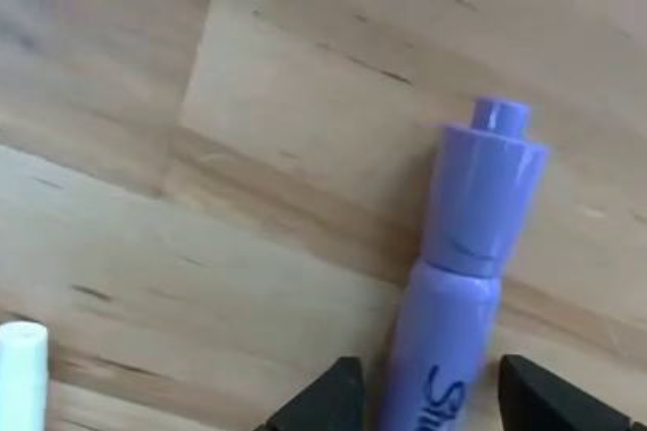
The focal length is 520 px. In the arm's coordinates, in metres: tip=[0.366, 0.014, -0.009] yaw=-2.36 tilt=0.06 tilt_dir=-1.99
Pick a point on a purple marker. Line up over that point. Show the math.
Purple marker: at (443, 351)
Where the gripper would land: (436, 375)
Error right in the picture ≈ 0.000 m
Error up in the picture ≈ 0.010 m
Picture right, in the arm's axes = (cos(yaw), sin(yaw)) = (cos(-2.36), sin(-2.36)) = (-0.710, -0.704)
Picture up, in the arm's axes = (-sin(yaw), cos(yaw)) = (0.704, -0.710)
Move = error right × picture right + error up × picture up = 0.000 × (-0.710, -0.704) + 0.010 × (0.704, -0.710) = (0.007, -0.007) m
New position = tip + move = (0.366, 0.014) + (0.007, -0.007) = (0.373, 0.007) m
Distance to move = √(0.007² + (-0.007)²) = 0.010 m
Lined up before moving (within 0.02 m)? 0.010 < 0.02, so yes
